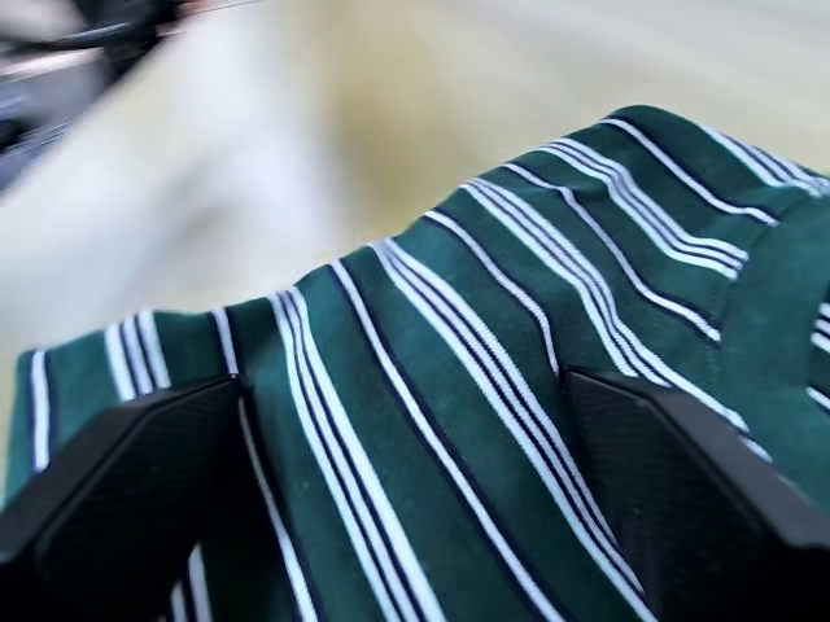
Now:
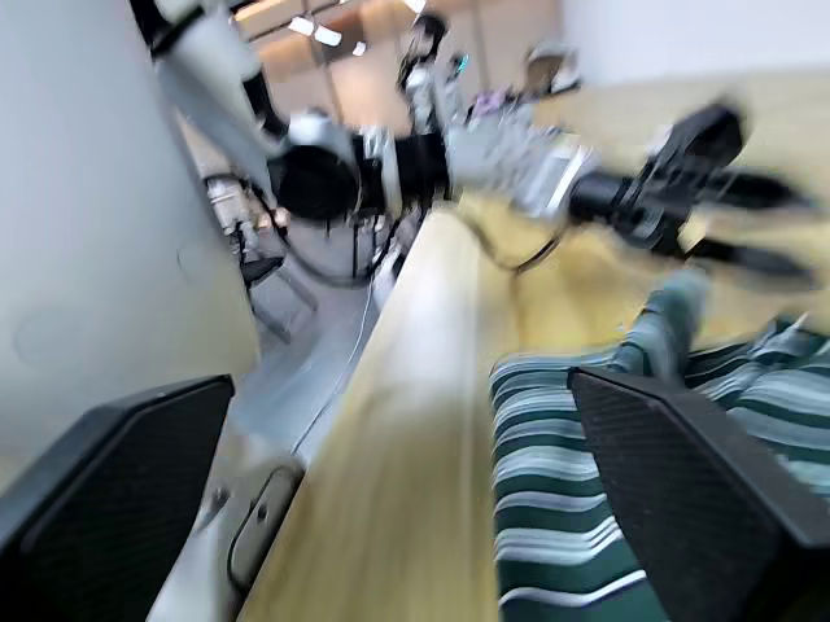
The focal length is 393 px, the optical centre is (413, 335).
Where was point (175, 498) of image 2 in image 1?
on the gripper
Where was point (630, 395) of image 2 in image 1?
on the gripper
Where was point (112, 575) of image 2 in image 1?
on the gripper
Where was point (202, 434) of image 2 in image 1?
on the gripper
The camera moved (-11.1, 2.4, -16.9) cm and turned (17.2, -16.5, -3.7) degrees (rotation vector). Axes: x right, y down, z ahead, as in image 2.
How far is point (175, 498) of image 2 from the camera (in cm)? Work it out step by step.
Match in image 1: it moves with the camera, so can't triangulate
Depth ≈ 7.2 cm
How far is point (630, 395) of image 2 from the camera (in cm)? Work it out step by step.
Match in image 1: it moves with the camera, so can't triangulate
Depth ≈ 7.4 cm
